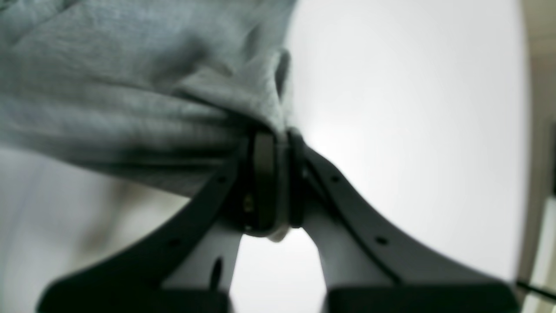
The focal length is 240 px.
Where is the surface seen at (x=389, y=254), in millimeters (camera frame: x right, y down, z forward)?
(26, 22, 54)

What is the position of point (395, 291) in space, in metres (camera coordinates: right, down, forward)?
(0.019, 0.022, 0.039)

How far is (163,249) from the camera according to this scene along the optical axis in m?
0.056

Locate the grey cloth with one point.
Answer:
[131, 87]

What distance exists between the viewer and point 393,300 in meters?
0.039

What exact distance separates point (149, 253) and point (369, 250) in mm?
51

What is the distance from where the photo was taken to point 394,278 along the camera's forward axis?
0.048 meters

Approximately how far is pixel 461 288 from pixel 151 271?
58 mm

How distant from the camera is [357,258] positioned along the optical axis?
0.061 m

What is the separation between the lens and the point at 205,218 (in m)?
0.067

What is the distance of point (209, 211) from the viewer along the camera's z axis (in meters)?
0.070

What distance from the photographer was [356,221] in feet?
0.213

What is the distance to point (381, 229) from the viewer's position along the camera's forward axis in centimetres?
6.3
